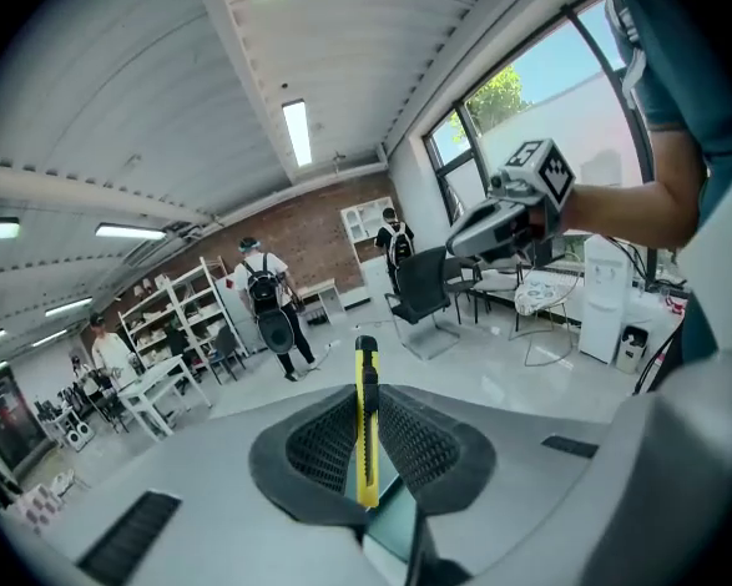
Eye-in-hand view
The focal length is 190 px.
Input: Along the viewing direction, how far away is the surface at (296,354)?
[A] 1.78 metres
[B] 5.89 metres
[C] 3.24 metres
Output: [C] 3.24 metres
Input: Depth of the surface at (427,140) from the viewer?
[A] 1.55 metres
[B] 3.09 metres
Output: [B] 3.09 metres
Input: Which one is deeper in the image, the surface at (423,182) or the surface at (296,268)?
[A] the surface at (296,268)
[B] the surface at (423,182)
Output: [A] the surface at (296,268)
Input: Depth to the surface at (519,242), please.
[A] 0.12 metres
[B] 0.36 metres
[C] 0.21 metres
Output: [C] 0.21 metres
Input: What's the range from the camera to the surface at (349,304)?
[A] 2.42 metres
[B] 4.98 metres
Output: [B] 4.98 metres
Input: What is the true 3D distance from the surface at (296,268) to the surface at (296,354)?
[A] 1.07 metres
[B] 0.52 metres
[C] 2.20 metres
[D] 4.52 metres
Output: [C] 2.20 metres
